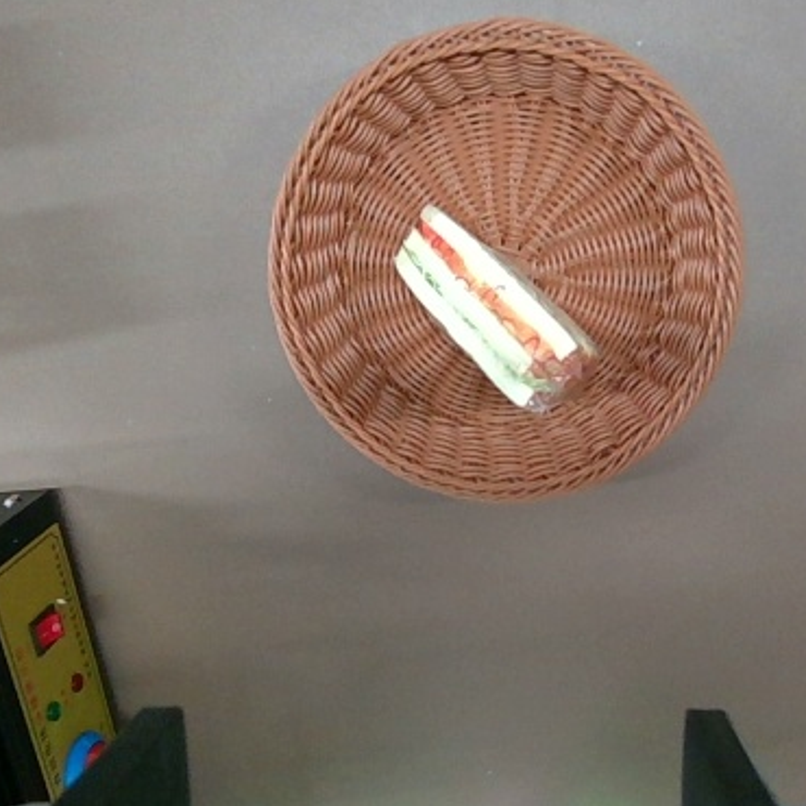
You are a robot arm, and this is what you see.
Suppose the lens faces south horizontally: is the basket seen at (641, 133) more to the west or east of the image centre? -> west
Which way should the gripper drift, left or right, to steer clear of the basket seen at (641, 133)? -> left
